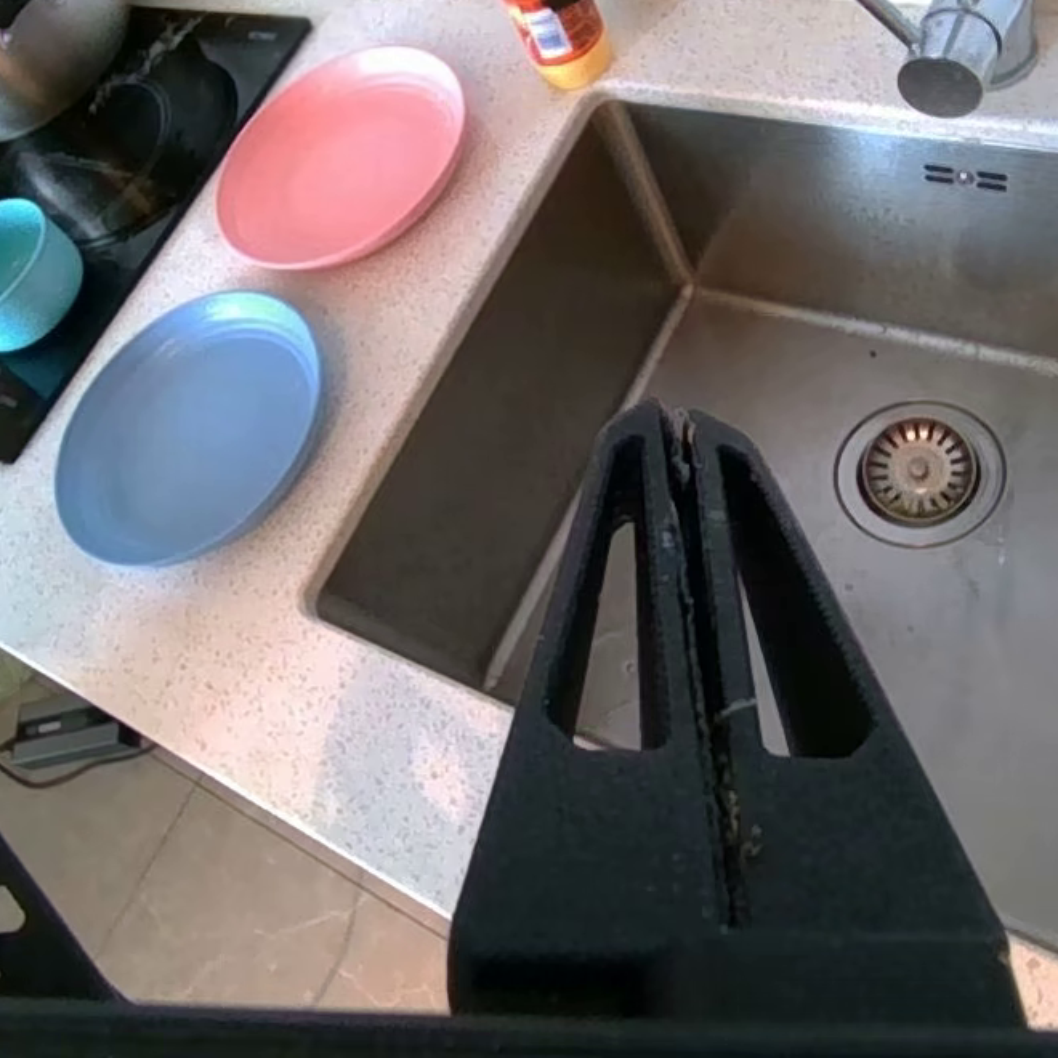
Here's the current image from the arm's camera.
Prompt: Output the position of the round drain relative to the camera: x, y, z in cm, axes x right, y down, z forward.
Response: [24.2, -1.4, 71.7]

